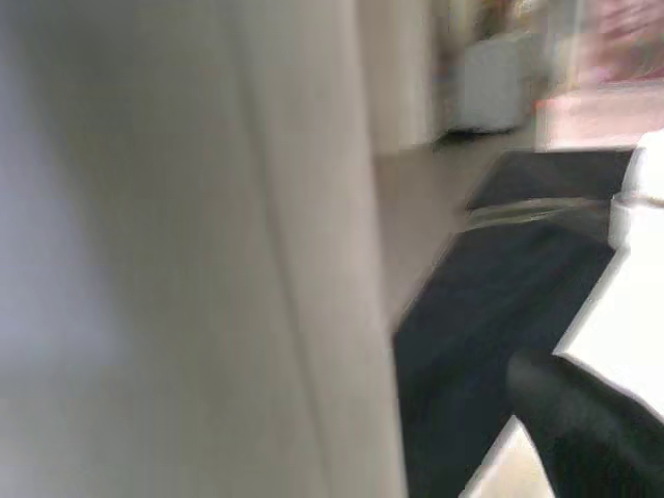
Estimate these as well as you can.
**Question:** The spot at (31, 455) vs the spot at (192, 263): is the first one nearer the camera? Write 1 for yes and 0 for no.
**Answer:** 1

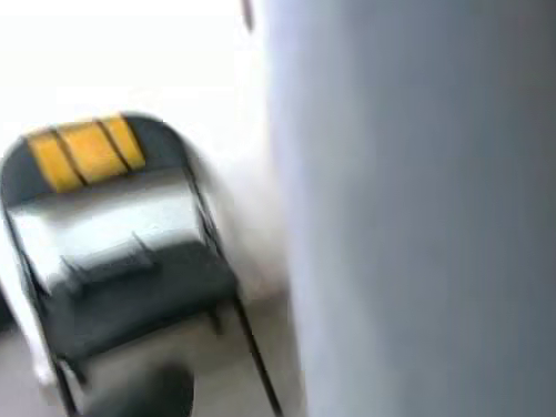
**Question:** The spot at (343, 74) vs the spot at (401, 242): is the first one nearer the camera? Write 1 for yes and 0 for no.
**Answer:** 0

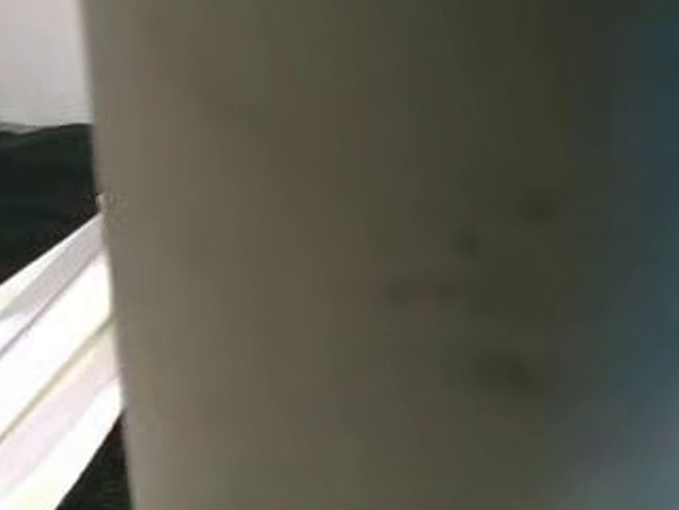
**Question:** The leg at (467, 283) vs the spot at (9, 290): is the first one nearer the camera? Write 1 for yes and 0 for no.
**Answer:** 1

